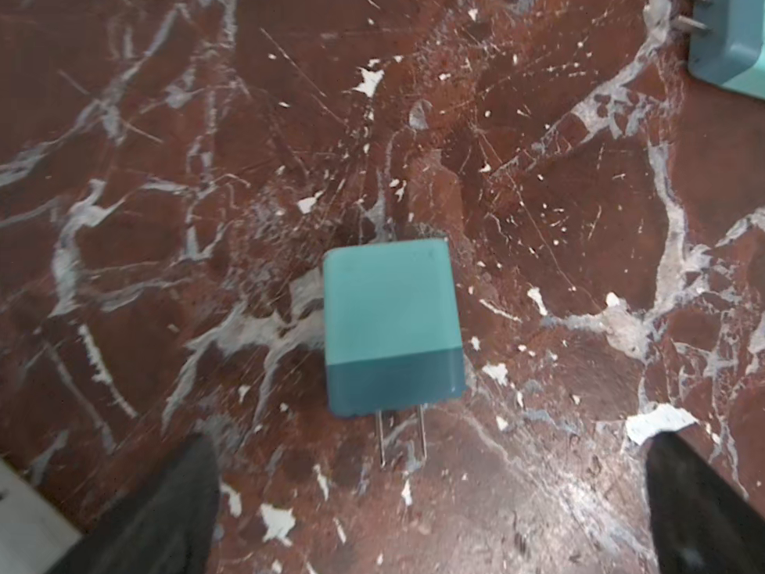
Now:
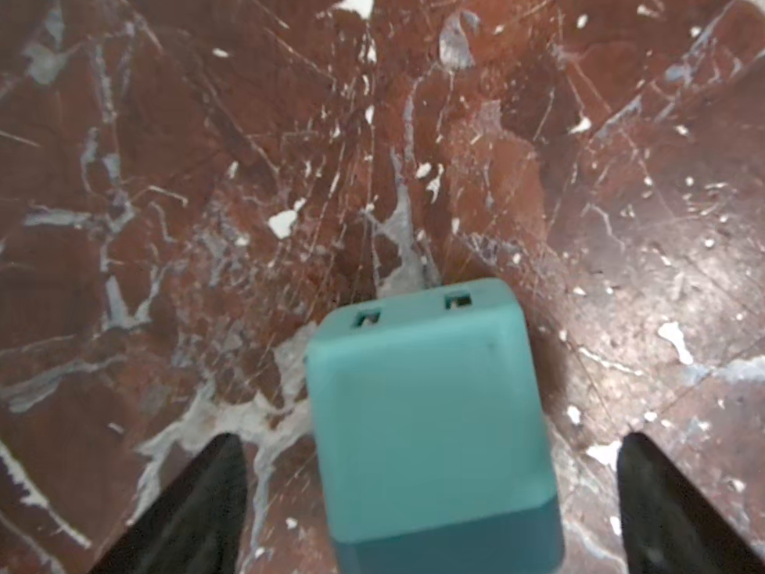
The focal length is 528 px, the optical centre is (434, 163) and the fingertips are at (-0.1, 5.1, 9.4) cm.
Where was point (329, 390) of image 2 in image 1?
[338, 271]
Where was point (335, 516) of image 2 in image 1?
[333, 349]
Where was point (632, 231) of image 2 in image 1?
[512, 231]
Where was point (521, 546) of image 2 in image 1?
[441, 374]
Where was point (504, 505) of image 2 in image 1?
[432, 346]
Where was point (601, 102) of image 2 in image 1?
[497, 157]
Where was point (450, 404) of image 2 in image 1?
[407, 286]
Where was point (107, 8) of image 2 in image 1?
[222, 72]
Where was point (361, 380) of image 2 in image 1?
[357, 266]
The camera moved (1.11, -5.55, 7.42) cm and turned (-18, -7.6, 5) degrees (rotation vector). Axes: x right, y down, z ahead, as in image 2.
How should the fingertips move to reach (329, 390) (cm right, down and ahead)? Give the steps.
Match in image 1: (338, 271)
Lens distortion: small
Corrected for the turn = (338, 271) rotated by (18, 7.6, -5) degrees = (413, 108)
Shift in y = 108 − 390 = -282 px
Pixels from centre = 108 − 163 = -55 px
Depth = (focal length × move down − pixels from centre × move ahead) / shift = (528 × (-5.55) − (-55) × 7.42) / (-282) = (-2930.4 − (-408.1)) / (-282) = -2522.3 / (-282) = 8.9 cm
Right of the camera ≈ -1.8 cm
Down from the camera ≈ 3.6 cm
From the fingertips = (right, down, depth) − fingertips = (-1.8, 3.6, 8.9) − (-0.1, 5.1, 9.4) = (-1.7, -1.5, -0.5) cm
Would the fingertips close on that exact spot? maybe
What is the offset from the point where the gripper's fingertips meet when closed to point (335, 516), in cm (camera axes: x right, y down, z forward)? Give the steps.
Match in image 1: (333, 349)
Lens distortion: small
Corrected for the turn = (333, 349) rotated by (18, 7.6, -5) degrees = (417, 179)
Shift in y = 179 − 516 = -337 px
Pixels from centre = 179 − 163 = 16 px
Depth = (focal length × move down − pixels from centre × move ahead) / shift = (528 × (-5.55) − 16 × 7.42) / (-337) = (-2930.4 − 118.72) / (-337) = -3049.12 / (-337) = 9.0 cm
Right of the camera ≈ -1.7 cm
Down from the camera ≈ 5.7 cm
From the fingertips = (right, down, depth) − fingertips = (-1.7, 5.7, 9.0) − (-0.1, 5.1, 9.4) = (-1.6, 0.6, -0.4) cm
Would the fingertips close on that exact spot? yes
